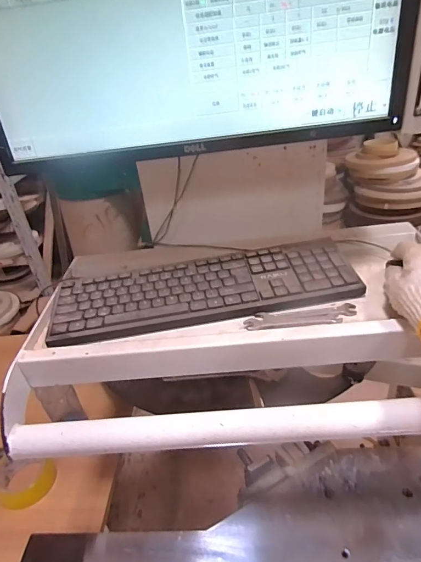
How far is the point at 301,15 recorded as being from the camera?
42.0 cm

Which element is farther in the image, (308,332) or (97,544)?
(97,544)

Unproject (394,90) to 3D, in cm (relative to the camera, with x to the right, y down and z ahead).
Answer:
(21.8, -22.6, 45.7)

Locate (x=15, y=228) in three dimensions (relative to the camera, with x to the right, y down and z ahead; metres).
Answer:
(-1.034, -0.278, 1.969)

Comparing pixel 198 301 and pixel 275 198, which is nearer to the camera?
pixel 198 301

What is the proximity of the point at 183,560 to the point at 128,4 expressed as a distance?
2.156 ft

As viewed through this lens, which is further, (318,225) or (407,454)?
(318,225)

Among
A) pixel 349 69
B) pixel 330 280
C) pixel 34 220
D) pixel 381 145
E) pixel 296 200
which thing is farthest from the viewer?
pixel 34 220

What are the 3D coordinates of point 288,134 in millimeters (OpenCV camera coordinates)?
(99, -184, 480)

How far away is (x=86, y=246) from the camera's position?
2078 millimetres

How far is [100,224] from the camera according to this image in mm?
2020

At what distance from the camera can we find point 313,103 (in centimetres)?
46.1

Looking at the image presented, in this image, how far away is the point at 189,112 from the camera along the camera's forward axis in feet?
1.528

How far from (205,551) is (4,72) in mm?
630

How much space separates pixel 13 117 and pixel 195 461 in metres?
1.425

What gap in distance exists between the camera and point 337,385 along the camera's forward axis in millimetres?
680

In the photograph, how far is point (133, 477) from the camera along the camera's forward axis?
4.818 feet

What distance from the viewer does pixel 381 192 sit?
1803 mm

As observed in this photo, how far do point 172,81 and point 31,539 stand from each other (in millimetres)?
613

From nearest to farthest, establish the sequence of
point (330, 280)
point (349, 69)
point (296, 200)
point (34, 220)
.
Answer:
point (349, 69)
point (330, 280)
point (296, 200)
point (34, 220)

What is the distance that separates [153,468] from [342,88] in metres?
1.495

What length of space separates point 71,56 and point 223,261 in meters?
0.320

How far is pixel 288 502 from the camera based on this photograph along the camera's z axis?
50.6cm
